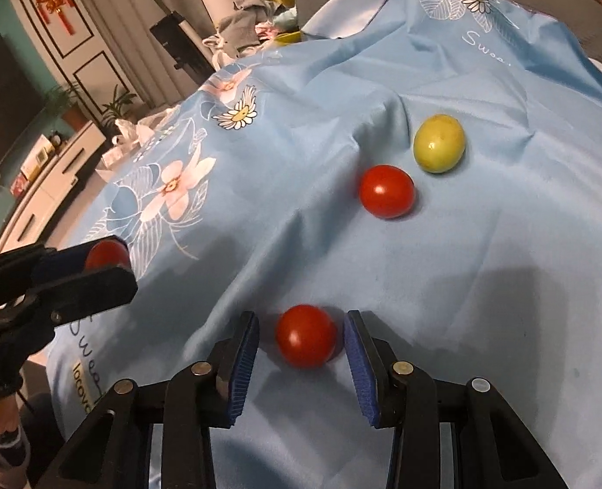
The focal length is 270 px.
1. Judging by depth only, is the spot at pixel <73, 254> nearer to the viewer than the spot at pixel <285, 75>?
yes
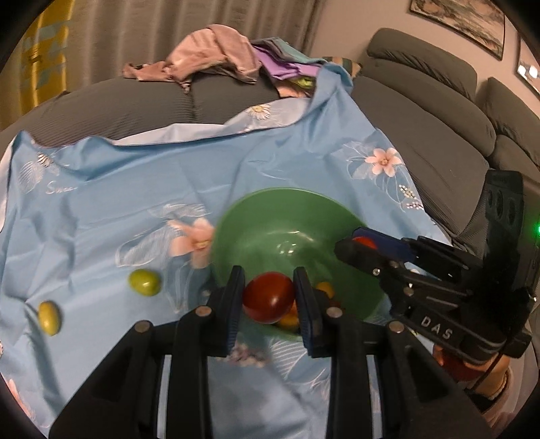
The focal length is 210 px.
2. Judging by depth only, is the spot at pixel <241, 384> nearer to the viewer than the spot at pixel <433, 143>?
yes
